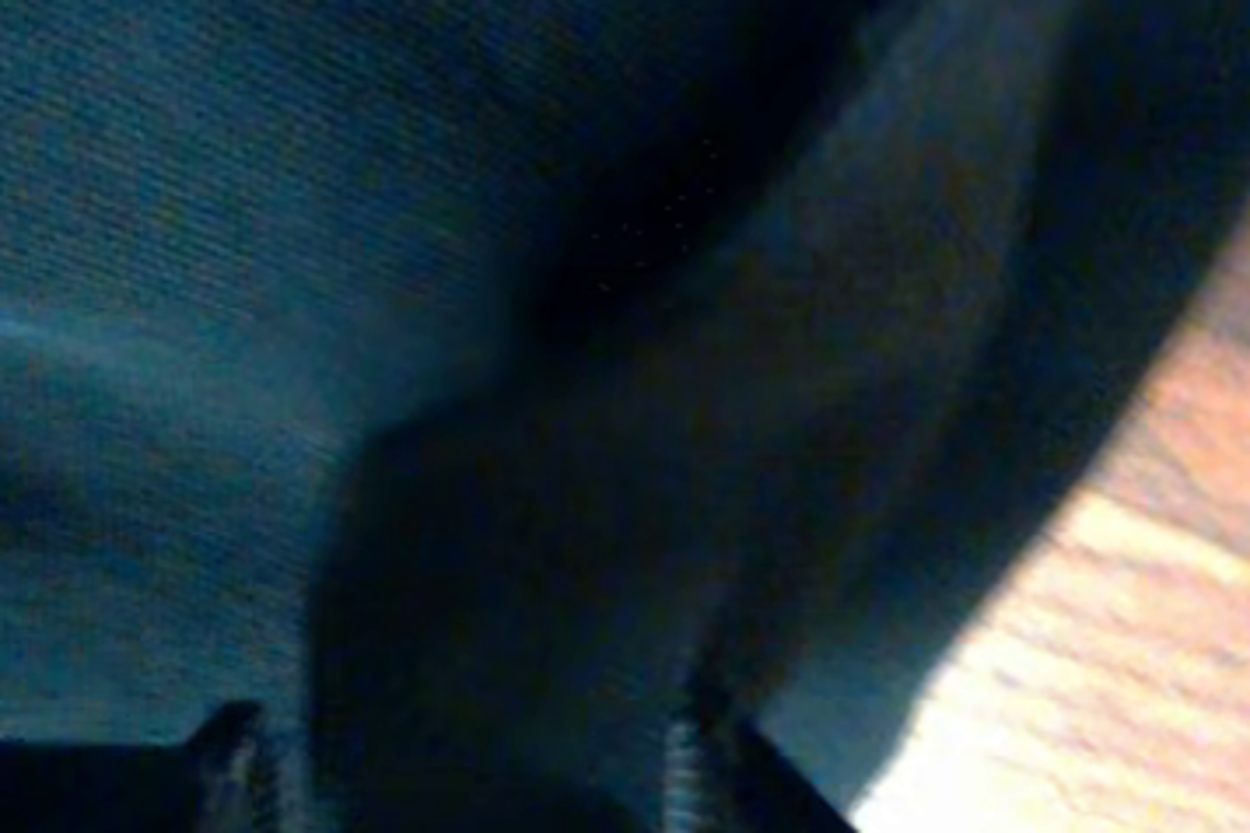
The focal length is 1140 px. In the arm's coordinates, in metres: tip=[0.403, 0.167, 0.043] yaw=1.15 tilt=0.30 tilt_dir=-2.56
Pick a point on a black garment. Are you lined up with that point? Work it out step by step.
Black garment: at (341, 236)
Where the gripper would land: (548, 594)
Offset right in the image ≈ -0.023 m
Offset up in the image ≈ 0.040 m
Image right, in the arm's axes = (cos(yaw), sin(yaw)) = (cos(1.15), sin(1.15)) = (0.408, 0.913)
Image up, in the arm's axes = (-sin(yaw), cos(yaw)) = (-0.913, 0.408)
Move = offset right × image right + offset up × image up = -0.023 × (0.408, 0.913) + 0.040 × (-0.913, 0.408) = (-0.046, -0.005) m
Target = tip + move = (0.403, 0.167) + (-0.046, -0.005) = (0.357, 0.162) m
Length of the move = √((-0.046)² + (-0.005)²) = 0.046 m
Lined up (within 0.02 m)? 0.046 ≥ 0.02, so no
